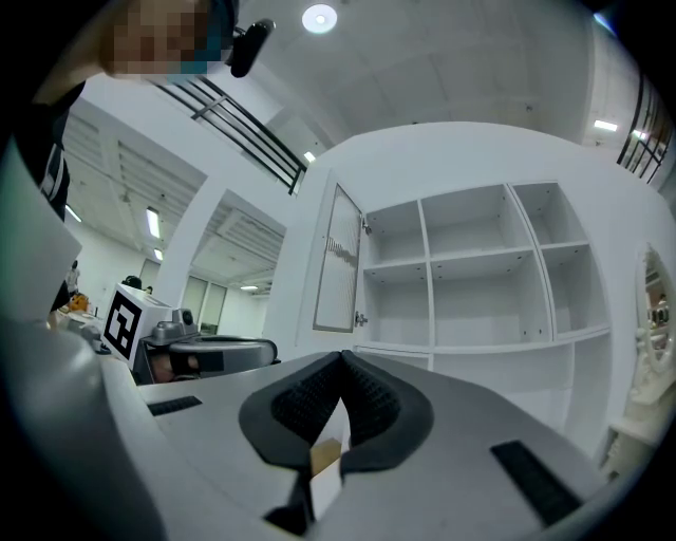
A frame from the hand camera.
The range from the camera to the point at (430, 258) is 56 centimeters.
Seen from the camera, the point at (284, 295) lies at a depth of 142 centimeters.
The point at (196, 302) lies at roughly 467 centimeters from the camera.
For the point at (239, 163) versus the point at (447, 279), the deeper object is the point at (239, 163).
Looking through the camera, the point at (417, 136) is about 122 centimeters away.
